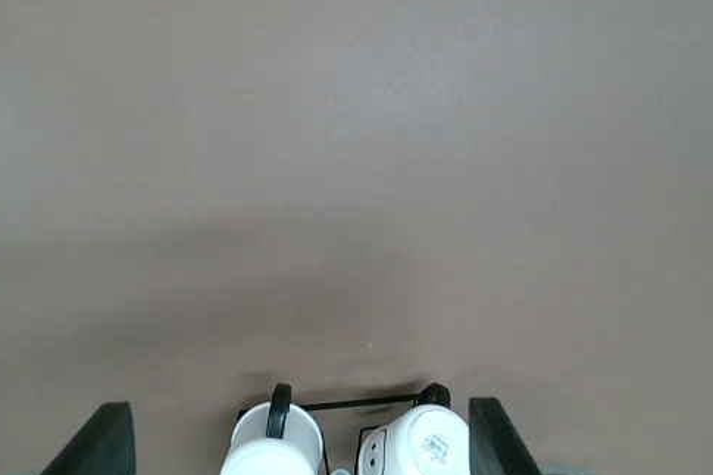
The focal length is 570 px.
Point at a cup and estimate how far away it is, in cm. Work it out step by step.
Pixel: (275, 450)
Edge pixels: (231, 446), (317, 473)
Span in pixels = sqrt((317 - 231)**2 + (473 - 446)**2) = 90 px
Physical span ~ 8.2 cm
Distance from the camera = focal length * physical span / span in pixels = 570 * 8.2 / 90 = 51.9 cm
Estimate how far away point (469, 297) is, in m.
0.64
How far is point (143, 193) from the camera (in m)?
0.62
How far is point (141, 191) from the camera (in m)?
0.62
